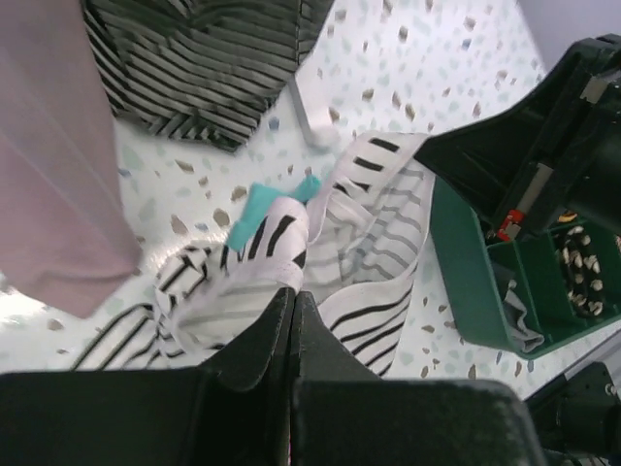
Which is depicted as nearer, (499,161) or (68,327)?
(499,161)

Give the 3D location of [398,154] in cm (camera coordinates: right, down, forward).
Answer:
(5.8, -5.8, 26.8)

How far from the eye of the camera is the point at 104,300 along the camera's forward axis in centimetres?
31.7

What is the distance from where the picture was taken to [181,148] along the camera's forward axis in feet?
1.203

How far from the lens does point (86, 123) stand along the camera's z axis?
28.4 cm

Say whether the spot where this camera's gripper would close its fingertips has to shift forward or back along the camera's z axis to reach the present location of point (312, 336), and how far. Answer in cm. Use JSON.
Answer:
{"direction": "back", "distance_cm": 5.3}

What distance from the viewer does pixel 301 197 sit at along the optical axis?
367mm

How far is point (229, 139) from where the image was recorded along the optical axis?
365 mm

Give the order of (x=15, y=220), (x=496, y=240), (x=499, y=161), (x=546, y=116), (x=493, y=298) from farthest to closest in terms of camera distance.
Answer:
(x=496, y=240) > (x=493, y=298) > (x=15, y=220) > (x=499, y=161) > (x=546, y=116)

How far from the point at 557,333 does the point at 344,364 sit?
43.5 centimetres

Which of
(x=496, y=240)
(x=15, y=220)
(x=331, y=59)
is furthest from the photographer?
(x=331, y=59)

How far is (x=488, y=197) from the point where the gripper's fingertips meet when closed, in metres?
0.145

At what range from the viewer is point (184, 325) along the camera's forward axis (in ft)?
0.883

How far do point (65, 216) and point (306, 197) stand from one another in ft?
0.677

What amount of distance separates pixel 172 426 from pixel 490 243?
433mm

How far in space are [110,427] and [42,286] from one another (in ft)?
1.106

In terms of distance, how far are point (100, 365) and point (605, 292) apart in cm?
56.3

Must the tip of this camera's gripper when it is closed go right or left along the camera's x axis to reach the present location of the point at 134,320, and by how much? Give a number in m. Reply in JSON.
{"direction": "left", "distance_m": 0.150}

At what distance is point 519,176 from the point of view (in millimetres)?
195

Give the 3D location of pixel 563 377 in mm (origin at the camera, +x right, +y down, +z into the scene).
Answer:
(325, 186, 494)

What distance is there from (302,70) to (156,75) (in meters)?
0.157

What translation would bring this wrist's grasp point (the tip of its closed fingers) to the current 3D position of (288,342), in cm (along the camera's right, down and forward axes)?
(0.1, 0.2, -5.5)

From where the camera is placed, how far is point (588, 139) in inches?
6.51

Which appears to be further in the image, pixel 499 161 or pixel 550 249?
pixel 550 249

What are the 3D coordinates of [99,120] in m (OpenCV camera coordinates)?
(-0.179, -0.095, 0.308)

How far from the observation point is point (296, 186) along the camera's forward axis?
1.325 ft

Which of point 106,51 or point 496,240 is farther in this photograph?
point 496,240
